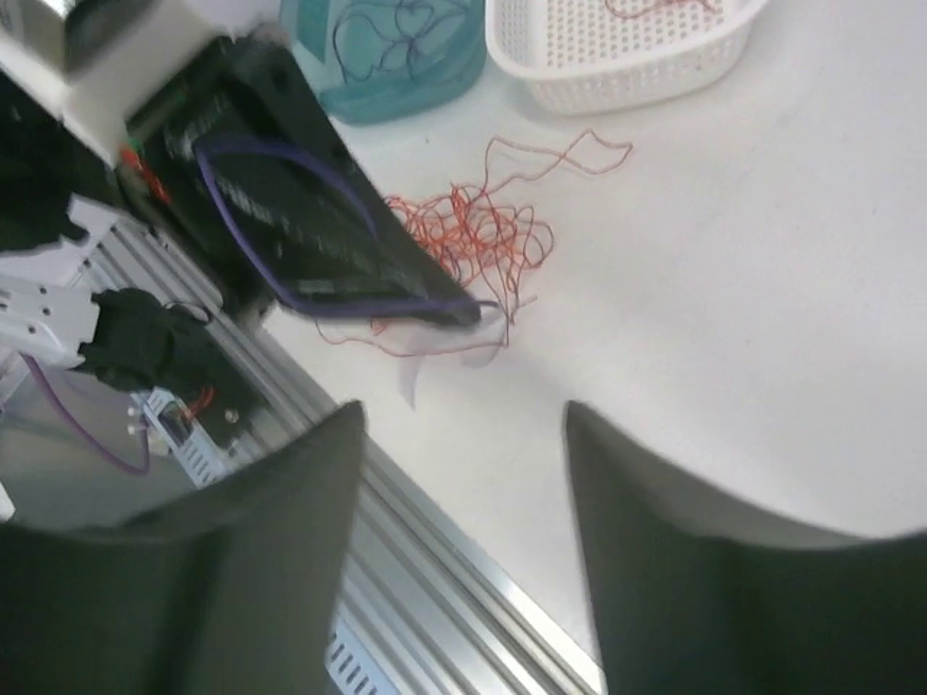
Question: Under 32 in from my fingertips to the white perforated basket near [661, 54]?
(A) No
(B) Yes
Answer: B

